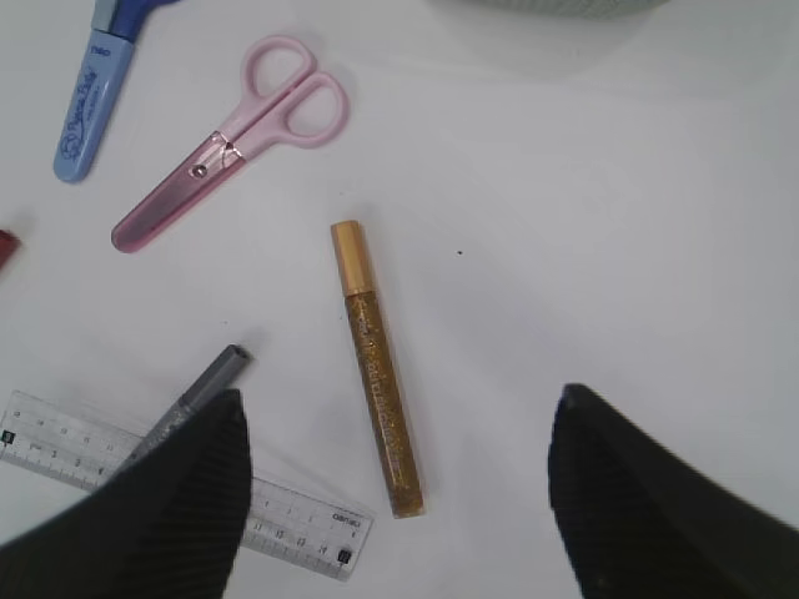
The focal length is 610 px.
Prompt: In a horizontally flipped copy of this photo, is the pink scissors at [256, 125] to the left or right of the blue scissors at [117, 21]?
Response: left

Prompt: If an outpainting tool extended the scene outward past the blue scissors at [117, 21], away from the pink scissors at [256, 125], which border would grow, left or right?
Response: left

